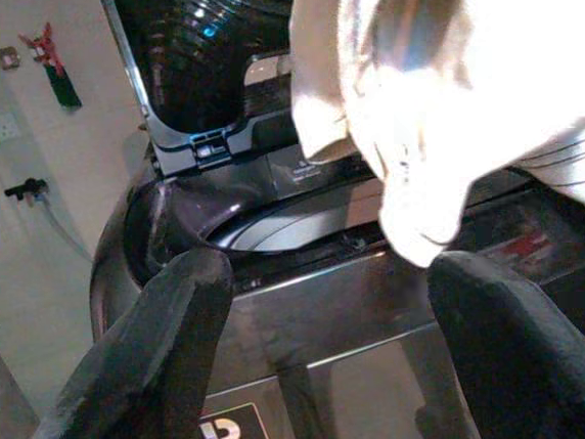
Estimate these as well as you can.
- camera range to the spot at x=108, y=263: 25.3 cm
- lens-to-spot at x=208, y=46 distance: 47.2 cm
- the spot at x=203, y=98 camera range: 49.3 cm
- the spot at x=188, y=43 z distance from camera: 47.1 cm
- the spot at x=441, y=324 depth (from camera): 10.0 cm
